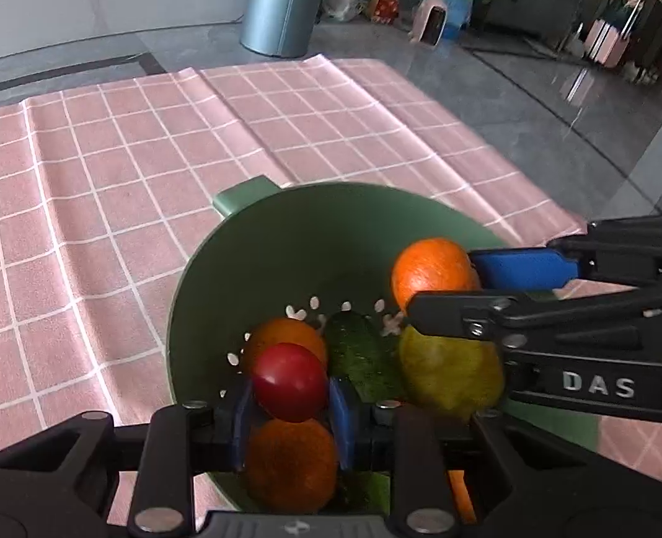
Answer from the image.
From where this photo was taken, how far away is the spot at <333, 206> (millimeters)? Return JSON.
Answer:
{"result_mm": 238}
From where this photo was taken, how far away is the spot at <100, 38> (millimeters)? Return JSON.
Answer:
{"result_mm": 1286}
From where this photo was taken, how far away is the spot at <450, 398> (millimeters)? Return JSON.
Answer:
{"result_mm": 210}
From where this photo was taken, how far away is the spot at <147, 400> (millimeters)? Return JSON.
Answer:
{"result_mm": 209}
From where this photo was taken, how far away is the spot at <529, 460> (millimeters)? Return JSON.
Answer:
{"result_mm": 82}
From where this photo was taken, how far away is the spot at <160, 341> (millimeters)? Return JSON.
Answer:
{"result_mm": 236}
